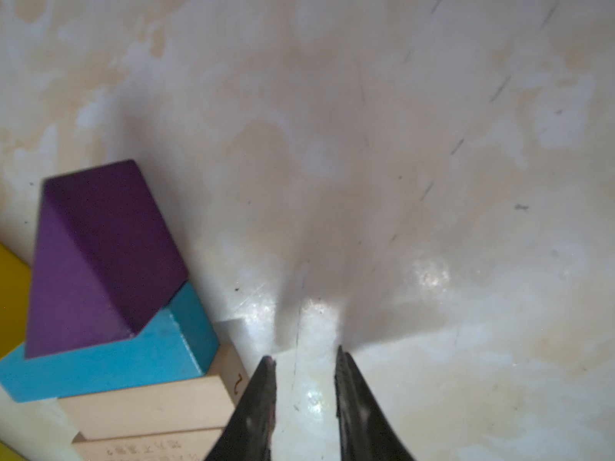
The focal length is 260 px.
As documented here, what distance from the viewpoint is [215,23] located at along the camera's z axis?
6.7cm

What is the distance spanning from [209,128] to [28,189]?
72 millimetres

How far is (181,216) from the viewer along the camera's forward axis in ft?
0.29

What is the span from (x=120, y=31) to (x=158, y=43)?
1.1 cm

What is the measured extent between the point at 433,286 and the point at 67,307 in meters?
0.11

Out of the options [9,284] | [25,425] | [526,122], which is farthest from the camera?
[25,425]

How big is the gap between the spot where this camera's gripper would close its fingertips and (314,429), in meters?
0.04

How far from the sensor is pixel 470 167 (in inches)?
2.94

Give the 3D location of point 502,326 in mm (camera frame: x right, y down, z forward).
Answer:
(69, 31, 92)

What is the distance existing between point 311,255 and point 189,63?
65 mm

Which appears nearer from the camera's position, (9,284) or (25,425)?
(9,284)

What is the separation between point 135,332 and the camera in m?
0.07

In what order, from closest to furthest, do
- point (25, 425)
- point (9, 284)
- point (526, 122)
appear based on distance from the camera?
point (526, 122) → point (9, 284) → point (25, 425)

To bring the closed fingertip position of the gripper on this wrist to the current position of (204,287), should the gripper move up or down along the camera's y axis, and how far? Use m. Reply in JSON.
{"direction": "up", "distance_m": 0.028}

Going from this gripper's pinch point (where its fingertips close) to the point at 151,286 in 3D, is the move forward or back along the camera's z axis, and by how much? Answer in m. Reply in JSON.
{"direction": "back", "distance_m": 0.017}

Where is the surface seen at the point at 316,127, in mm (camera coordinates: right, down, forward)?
(2, -28, 74)

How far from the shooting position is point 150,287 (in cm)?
7.9

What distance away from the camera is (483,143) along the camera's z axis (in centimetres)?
7.2

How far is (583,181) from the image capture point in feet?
0.24

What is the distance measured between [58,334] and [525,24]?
0.478ft

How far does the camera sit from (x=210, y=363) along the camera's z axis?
3.90 inches

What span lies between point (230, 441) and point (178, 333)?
39 millimetres

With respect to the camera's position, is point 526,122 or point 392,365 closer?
point 526,122

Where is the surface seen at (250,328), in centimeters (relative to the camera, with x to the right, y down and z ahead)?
(-2.3, 3.6, 10.3)

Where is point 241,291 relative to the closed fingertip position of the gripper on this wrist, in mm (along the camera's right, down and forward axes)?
(-24, -27, 1)

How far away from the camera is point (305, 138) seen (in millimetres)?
76
